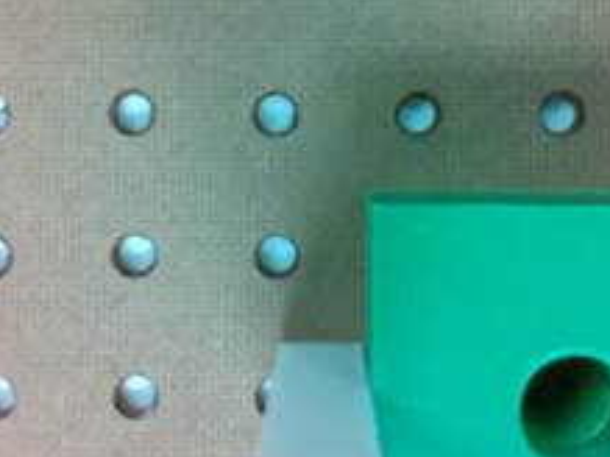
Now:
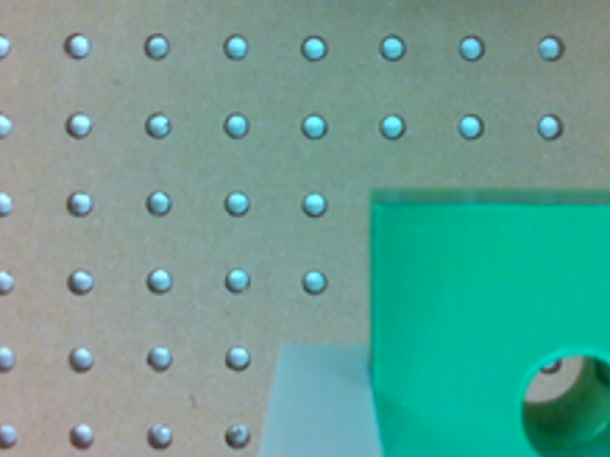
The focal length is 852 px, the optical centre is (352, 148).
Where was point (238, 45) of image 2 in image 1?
out of view
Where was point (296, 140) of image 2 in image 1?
[242, 139]
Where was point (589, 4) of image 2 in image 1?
out of view
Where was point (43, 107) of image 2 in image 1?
out of view
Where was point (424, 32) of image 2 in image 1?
out of view
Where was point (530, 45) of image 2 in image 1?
out of view
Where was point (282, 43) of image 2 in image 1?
out of view
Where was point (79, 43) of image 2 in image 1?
out of view
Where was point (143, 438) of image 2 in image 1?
out of view
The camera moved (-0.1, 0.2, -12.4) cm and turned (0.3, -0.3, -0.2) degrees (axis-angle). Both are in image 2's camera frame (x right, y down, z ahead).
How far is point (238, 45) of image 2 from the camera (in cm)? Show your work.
In image 1: out of view, so can't triangulate
Depth by eye: about 27.6 cm
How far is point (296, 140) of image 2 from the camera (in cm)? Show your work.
In image 1: (242, 139)
Lens distortion: small
Corrected for the turn = (242, 139) rotated by (-0.3, 0.3, 0.2) degrees = (247, 143)
Shift in x = 247 - 296 = -49 px
Pixels from centre = 247 - 352 = -105 px
Depth = (focal length * move right - pixels from centre * move ahead) / shift = (852 * (-0.1) - (-105) * (-12.4)) / (-49) = (-85.2 - 1302) / (-49) = -1387.2 / (-49) = 28.3 cm
